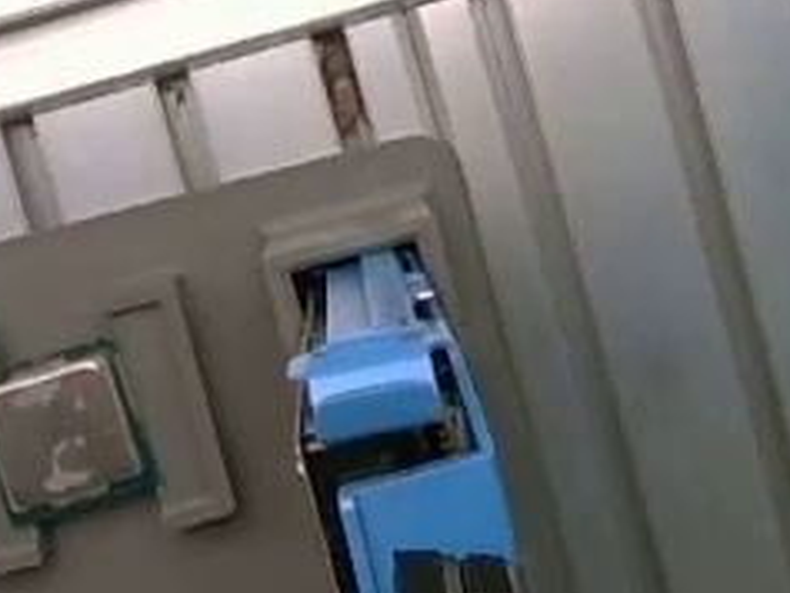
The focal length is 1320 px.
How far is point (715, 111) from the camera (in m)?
0.327
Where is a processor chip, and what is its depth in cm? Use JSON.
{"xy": [58, 428], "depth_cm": 30.7}
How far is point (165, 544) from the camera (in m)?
0.319
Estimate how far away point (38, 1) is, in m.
0.322
